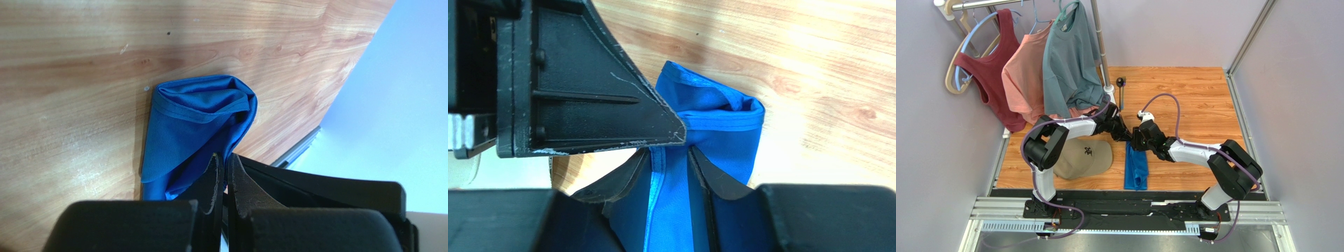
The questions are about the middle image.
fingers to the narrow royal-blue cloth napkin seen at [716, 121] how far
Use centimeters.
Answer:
about 3.7 cm
